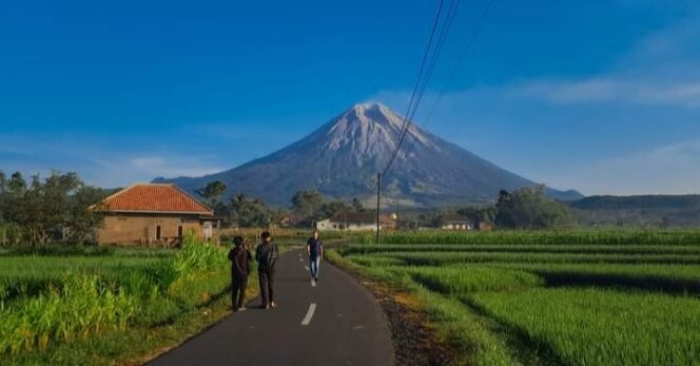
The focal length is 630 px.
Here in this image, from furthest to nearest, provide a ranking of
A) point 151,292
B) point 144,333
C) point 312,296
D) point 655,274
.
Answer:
point 655,274 > point 312,296 > point 151,292 > point 144,333

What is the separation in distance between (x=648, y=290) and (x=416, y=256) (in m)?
16.8

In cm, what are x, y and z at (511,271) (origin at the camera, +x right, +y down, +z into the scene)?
(615, 336, 2405)

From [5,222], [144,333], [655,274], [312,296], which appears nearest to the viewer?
[144,333]

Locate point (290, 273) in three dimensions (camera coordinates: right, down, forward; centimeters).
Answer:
(-230, 350, 2442)

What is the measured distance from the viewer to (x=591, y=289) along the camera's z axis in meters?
20.6

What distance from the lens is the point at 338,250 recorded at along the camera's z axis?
49.1 m

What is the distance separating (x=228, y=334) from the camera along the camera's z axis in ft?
32.3

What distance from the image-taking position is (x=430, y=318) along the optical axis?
41.1 feet

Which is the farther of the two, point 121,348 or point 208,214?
point 208,214

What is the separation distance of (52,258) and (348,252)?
855 inches

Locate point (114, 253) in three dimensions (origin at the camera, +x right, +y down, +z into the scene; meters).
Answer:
(-13.23, 3.97, 35.53)

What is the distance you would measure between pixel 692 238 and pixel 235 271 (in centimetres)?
4701

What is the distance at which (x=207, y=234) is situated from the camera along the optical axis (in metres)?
38.6

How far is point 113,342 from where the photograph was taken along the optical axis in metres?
9.00

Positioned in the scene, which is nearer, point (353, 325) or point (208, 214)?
point (353, 325)

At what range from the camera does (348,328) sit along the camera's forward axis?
10609mm

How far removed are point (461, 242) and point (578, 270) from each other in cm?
3139

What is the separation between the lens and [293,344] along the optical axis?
29.7 feet

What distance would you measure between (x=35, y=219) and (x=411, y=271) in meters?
30.3

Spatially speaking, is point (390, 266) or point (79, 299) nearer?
point (79, 299)

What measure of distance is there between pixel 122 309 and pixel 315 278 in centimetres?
951

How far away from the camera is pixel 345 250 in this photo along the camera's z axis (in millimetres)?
48500
